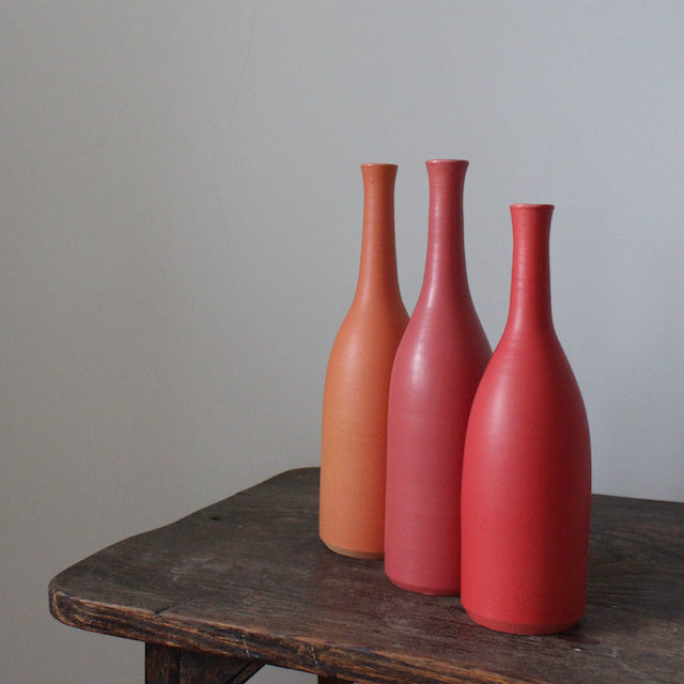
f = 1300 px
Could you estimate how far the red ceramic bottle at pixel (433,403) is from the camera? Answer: Around 88.2 cm
